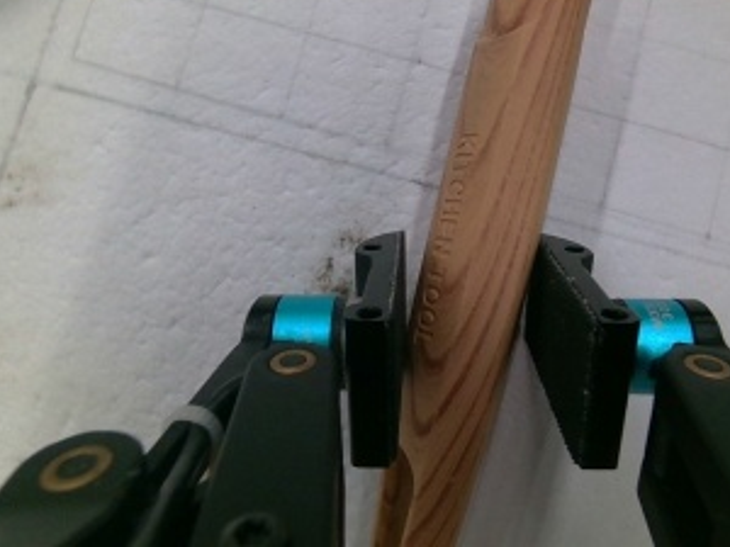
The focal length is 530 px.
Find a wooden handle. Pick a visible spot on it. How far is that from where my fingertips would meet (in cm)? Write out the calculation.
Where the fingertips would meet: at (463, 290), depth ≈ 11.4 cm
Wooden handle: at (500, 171), depth ≈ 8.8 cm
Ahead = object depth − fingertip depth = 8.8 − 11.4 = -2.6 cm
Right of the fingertips ≈ 0.4 cm
Down from the fingertips ≈ -2.2 cm
Distance = √(ahead² + right² + down²) = √((-2.6)² + 0.4² + (-2.2)²) = 3.4 cm
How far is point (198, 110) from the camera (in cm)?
11.5
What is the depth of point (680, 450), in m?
0.062
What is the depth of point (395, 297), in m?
0.080
